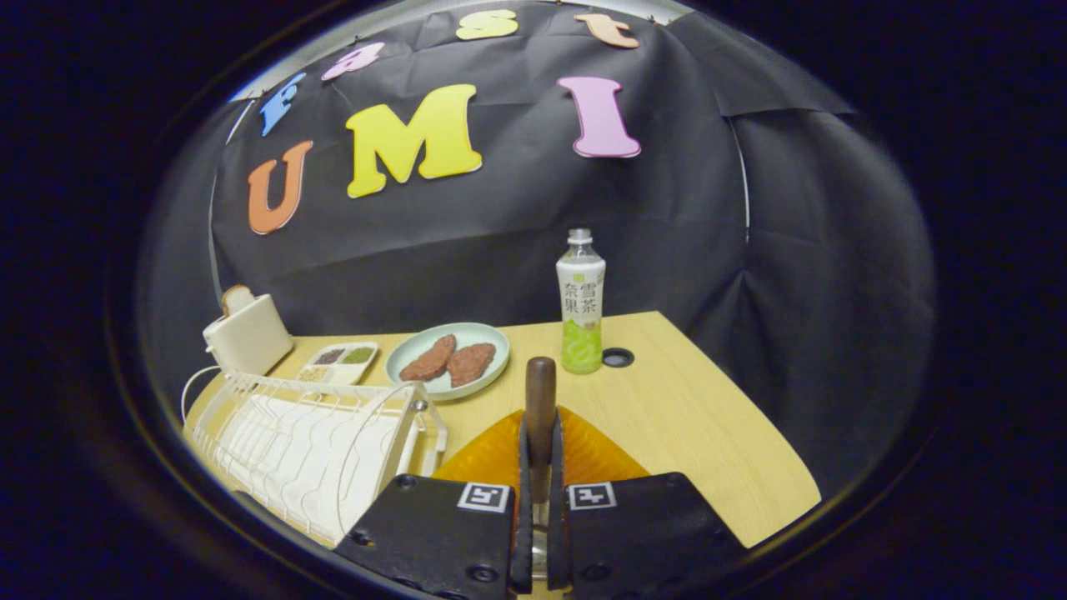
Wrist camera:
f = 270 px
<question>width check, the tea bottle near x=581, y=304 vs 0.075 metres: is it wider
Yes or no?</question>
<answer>no</answer>
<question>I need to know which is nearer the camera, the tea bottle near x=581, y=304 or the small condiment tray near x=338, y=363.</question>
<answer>the tea bottle</answer>
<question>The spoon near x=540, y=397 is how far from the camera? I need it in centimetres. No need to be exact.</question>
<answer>12 centimetres</answer>
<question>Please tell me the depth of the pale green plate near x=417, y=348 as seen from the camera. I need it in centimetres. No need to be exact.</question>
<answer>44 centimetres</answer>
